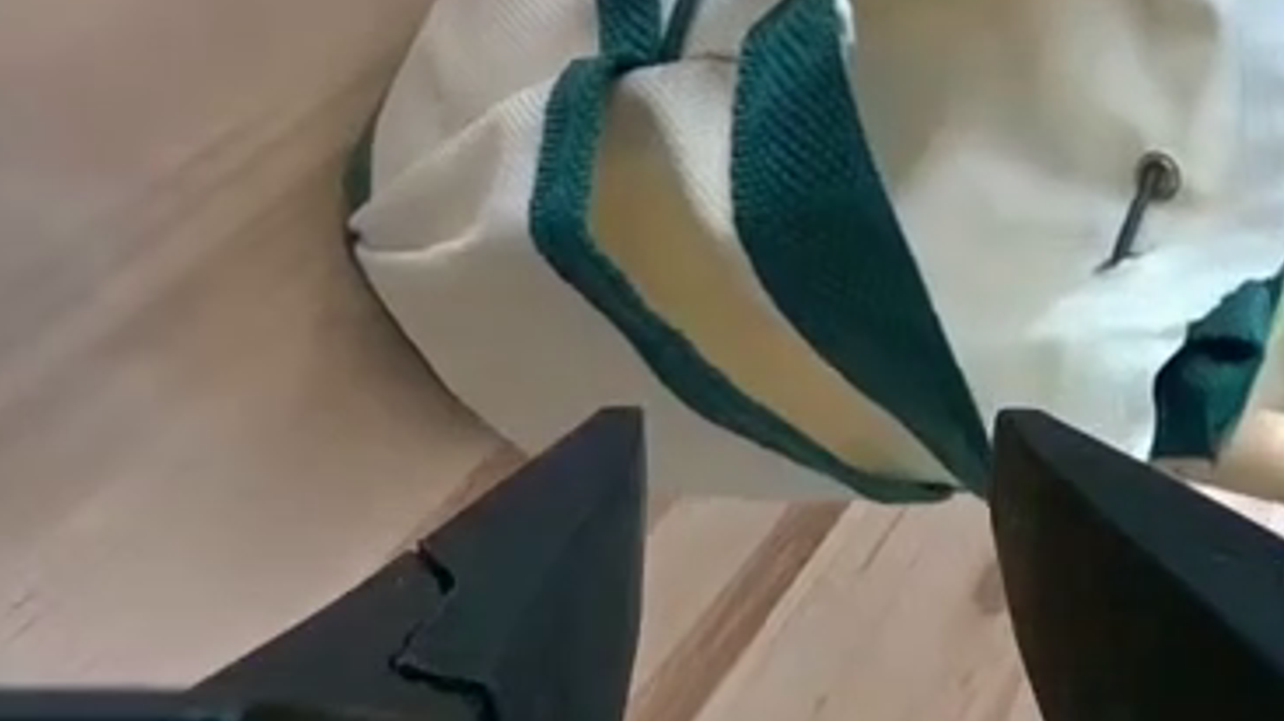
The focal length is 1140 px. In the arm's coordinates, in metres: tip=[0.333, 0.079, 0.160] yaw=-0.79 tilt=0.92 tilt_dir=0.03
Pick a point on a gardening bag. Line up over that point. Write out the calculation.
Gardening bag: at (991, 96)
Spot straight below the gripper: (251, 538)
Offset right in the picture ≈ 0.131 m
Offset up in the picture ≈ 0.102 m
Picture right, in the arm's axes = (cos(yaw), sin(yaw)) = (cos(-0.79), sin(-0.79)) = (0.704, -0.710)
Picture up, in the arm's axes = (-sin(yaw), cos(yaw)) = (0.710, 0.704)
Move = offset right × picture right + offset up × picture up = 0.131 × (0.704, -0.710) + 0.102 × (0.710, 0.704) = (0.165, -0.021) m
New position = tip + move = (0.333, 0.079) + (0.165, -0.021) = (0.498, 0.058) m
Length of the move = √(0.165² + (-0.021)²) = 0.166 m
Lined up before the move (within 0.02 m)? 0.166 ≥ 0.02, so no
